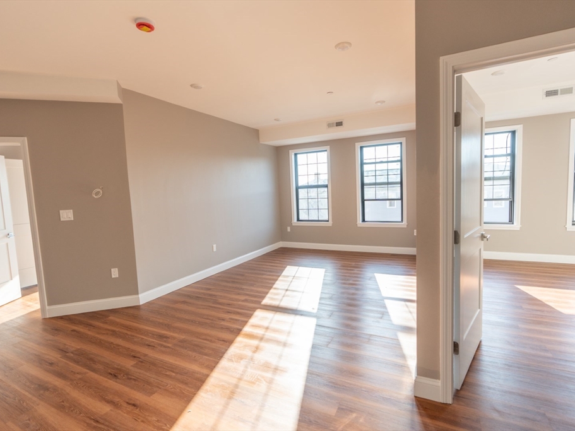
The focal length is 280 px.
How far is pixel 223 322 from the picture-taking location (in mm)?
3128

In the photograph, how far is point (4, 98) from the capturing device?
124 inches

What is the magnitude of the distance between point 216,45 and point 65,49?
136 cm

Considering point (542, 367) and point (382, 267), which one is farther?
point (382, 267)

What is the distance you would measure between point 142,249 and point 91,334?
1146 mm

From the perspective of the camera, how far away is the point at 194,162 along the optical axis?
15.1 feet

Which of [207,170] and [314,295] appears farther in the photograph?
[207,170]

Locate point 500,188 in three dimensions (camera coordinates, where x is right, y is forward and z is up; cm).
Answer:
(393, 510, 50)

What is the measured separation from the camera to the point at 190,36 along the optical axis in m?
2.43

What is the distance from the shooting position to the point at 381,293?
374 cm

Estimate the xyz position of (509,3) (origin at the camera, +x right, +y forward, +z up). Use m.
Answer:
(1.19, 1.49, 1.14)

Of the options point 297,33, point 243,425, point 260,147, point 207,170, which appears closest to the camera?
point 243,425

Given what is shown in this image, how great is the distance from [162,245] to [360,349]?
3.02 m

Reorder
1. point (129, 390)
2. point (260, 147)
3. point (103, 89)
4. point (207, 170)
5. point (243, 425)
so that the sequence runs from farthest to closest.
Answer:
point (260, 147)
point (207, 170)
point (103, 89)
point (129, 390)
point (243, 425)

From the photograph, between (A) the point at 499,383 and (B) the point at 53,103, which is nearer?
(A) the point at 499,383

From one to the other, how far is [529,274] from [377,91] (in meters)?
3.62

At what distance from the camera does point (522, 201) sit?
193 inches

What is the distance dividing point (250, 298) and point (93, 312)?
1.97m

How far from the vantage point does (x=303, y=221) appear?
6.96 m

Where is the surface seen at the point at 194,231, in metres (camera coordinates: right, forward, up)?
(-1.52, 4.59, -0.27)

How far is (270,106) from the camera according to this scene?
4.59 m

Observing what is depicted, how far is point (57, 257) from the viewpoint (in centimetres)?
349

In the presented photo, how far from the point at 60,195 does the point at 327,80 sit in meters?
3.59
